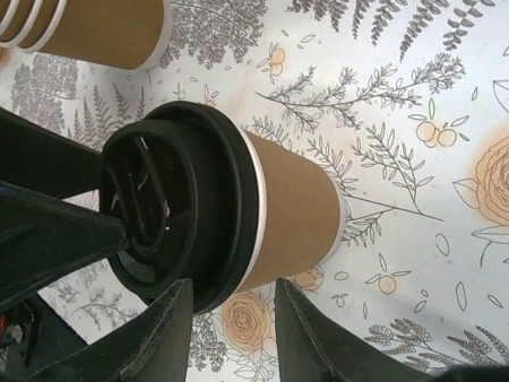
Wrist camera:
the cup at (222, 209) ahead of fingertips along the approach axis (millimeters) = 26
